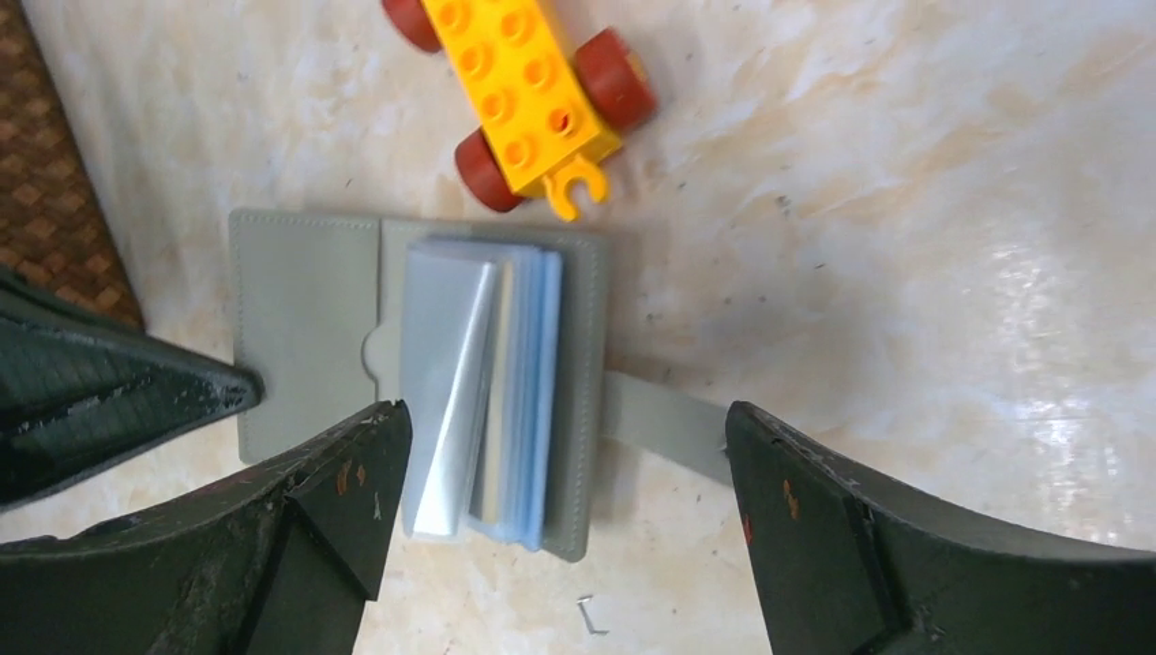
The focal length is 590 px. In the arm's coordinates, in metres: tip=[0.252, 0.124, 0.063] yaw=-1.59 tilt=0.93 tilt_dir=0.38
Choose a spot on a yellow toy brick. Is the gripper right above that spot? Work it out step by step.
Yellow toy brick: at (555, 108)
Spot straight below the gripper: (624, 392)
Offset right in the picture: about -0.012 m
Offset up in the picture: about 0.082 m
Picture right, in the arm's axes = (cos(yaw), sin(yaw)) = (cos(-1.59), sin(-1.59)) = (-0.019, -1.000)
Picture up, in the arm's axes = (-sin(yaw), cos(yaw)) = (1.000, -0.019)
Move = offset right * picture right + offset up * picture up = -0.012 * (-0.019, -1.000) + 0.082 * (1.000, -0.019) = (0.082, 0.010) m
New position = tip + move = (0.252, 0.124) + (0.082, 0.010) = (0.334, 0.134) m
Distance to move = sqrt(0.082^2 + 0.010^2) = 0.083 m
Lined up (within 0.02 m)? 0.083 >= 0.02, so no
